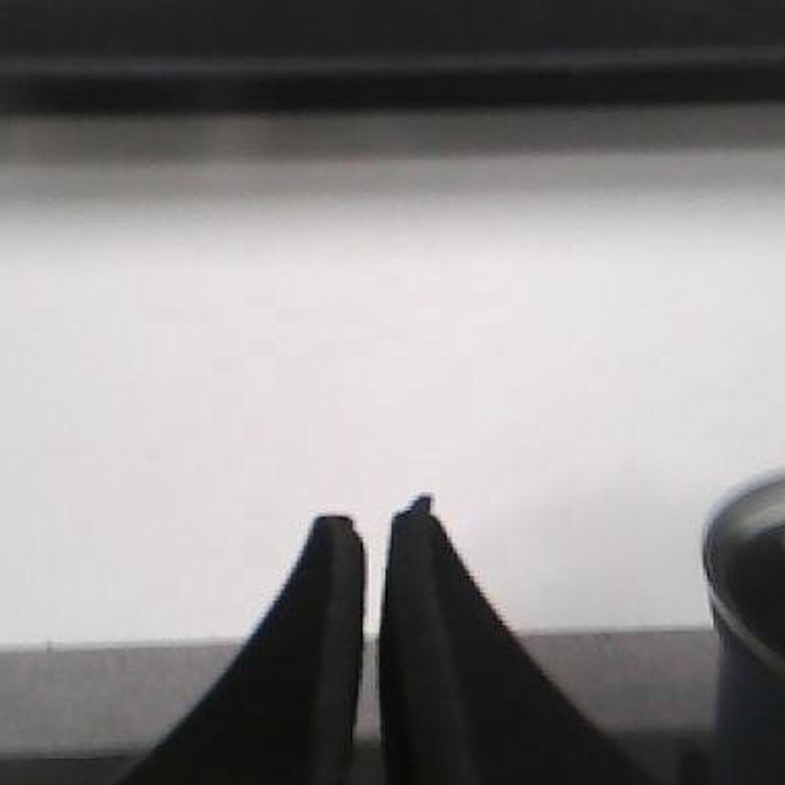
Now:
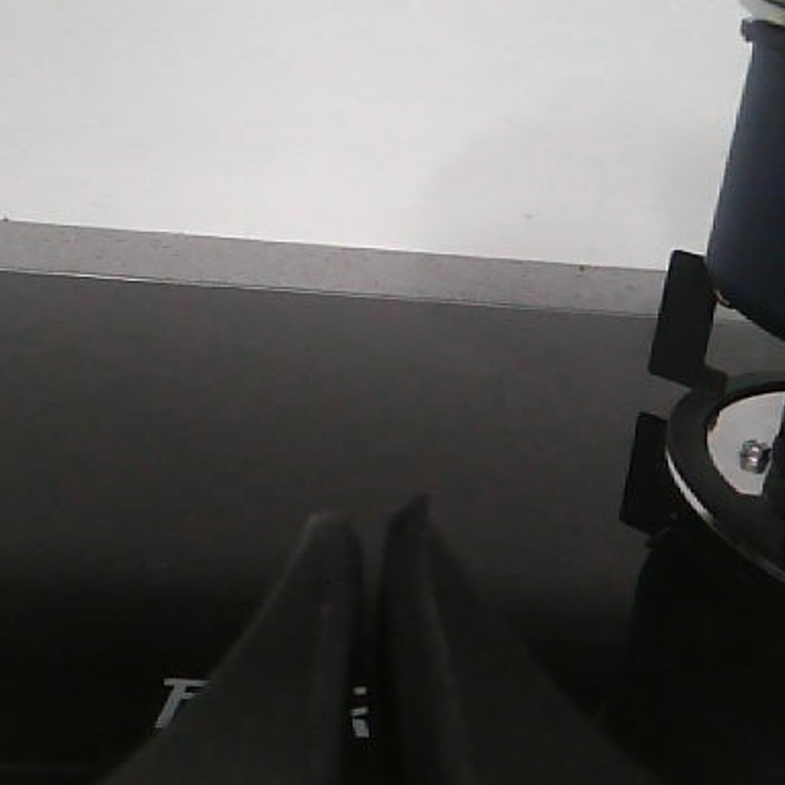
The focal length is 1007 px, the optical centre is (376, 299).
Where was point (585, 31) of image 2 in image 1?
[577, 419]
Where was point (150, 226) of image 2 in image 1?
[184, 636]
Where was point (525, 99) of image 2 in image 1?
[530, 483]
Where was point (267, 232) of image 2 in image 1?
hidden
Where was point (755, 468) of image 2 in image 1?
out of view
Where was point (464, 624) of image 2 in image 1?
on the gripper
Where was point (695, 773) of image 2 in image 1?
out of view
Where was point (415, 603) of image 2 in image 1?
on the gripper
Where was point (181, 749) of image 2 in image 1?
on the gripper
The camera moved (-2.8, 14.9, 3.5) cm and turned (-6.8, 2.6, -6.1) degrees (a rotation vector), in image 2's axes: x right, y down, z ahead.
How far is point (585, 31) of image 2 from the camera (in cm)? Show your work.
In image 1: (577, 419)
Lens distortion: small
Corrected for the turn = (577, 419) rotated by (6.8, -2.6, 6.1) degrees = (521, 317)
Disparity in y = 317 - 31 = 286 px
Pixels from centre = 317 - 299 = 18 px
Depth = (focal length * move down - pixels from centre * move ahead) / disparity = (1007 * 14.9 - 18 * 3.5) / 286 = (15004.3 - 63) / 286 = 14941.3 / 286 = 52.2 cm
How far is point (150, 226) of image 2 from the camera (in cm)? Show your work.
In image 1: (184, 636)
Lens distortion: small
Corrected for the turn = (184, 636) rotated by (6.8, -2.6, 6.1) degrees = (115, 487)
Disparity in y = 487 - 226 = 261 px
Pixels from centre = 487 - 299 = 188 px
Depth = (focal length * move down - pixels from centre * move ahead) / disparity = (1007 * 14.9 - 188 * 3.5) / 261 = (15004.3 - 658) / 261 = 14346.3 / 261 = 55.0 cm
